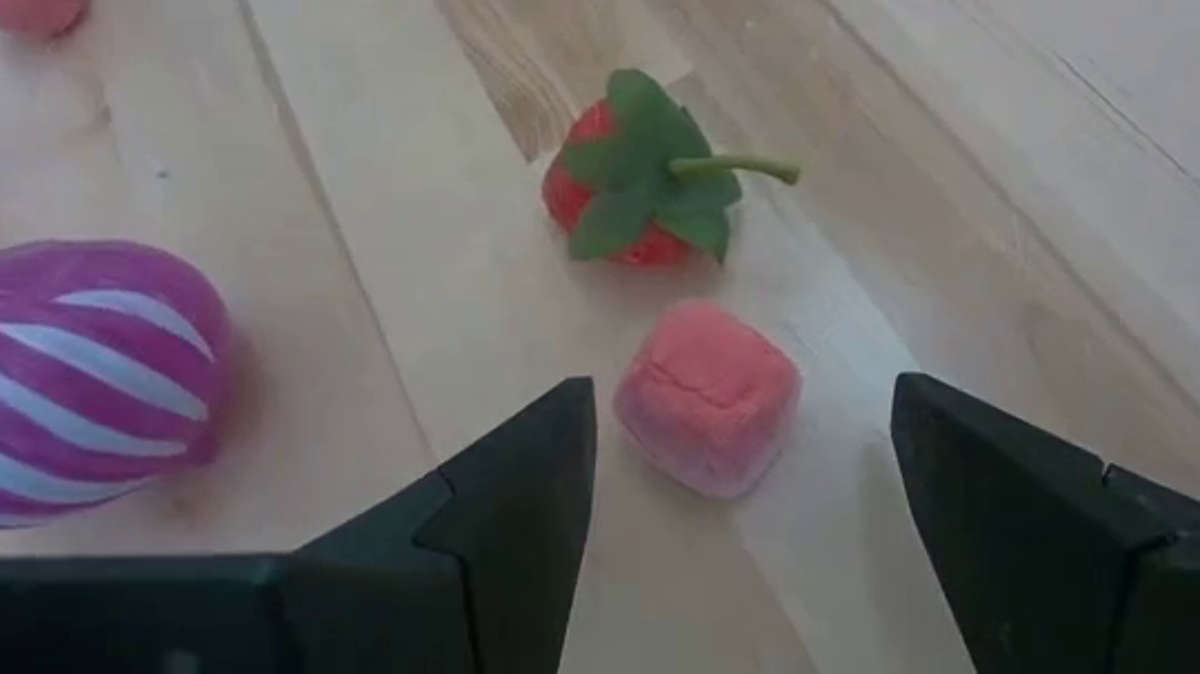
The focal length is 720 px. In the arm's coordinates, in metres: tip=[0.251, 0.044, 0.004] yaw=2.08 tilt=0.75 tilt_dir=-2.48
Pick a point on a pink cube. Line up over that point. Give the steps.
Pink cube: at (707, 392)
Where the gripper would land: (750, 404)
Error right in the picture ~ -0.006 m
Error up in the picture ~ 0.001 m
Picture right, in the arm's axes = (cos(yaw), sin(yaw)) = (cos(2.08), sin(2.08)) = (-0.487, 0.873)
Picture up, in the arm's axes = (-sin(yaw), cos(yaw)) = (-0.873, -0.487)
Move = error right * picture right + error up * picture up = -0.006 * (-0.487, 0.873) + 0.001 * (-0.873, -0.487) = (0.002, -0.006) m
Target = tip + move = (0.251, 0.044) + (0.002, -0.006) = (0.253, 0.038) m
Distance to move = sqrt(0.002**2 + (-0.006)**2) = 0.006 m
Lined up to begin with (within 0.02 m)? 0.006 < 0.02, so yes
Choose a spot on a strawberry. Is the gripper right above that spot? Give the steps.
Strawberry: at (632, 174)
Where the gripper would land: (750, 404)
Error right in the picture ~ -0.018 m
Error up in the picture ~ 0.039 m
Picture right, in the arm's axes = (cos(yaw), sin(yaw)) = (cos(2.08), sin(2.08)) = (-0.487, 0.873)
Picture up, in the arm's axes = (-sin(yaw), cos(yaw)) = (-0.873, -0.487)
Move = error right * picture right + error up * picture up = -0.018 * (-0.487, 0.873) + 0.039 * (-0.873, -0.487) = (-0.025, -0.035) m
Target = tip + move = (0.251, 0.044) + (-0.025, -0.035) = (0.226, 0.009) m
Distance to move = sqrt((-0.025)**2 + (-0.035)**2) = 0.043 m
Lined up (within 0.02 m)? 0.043 >= 0.02, so no
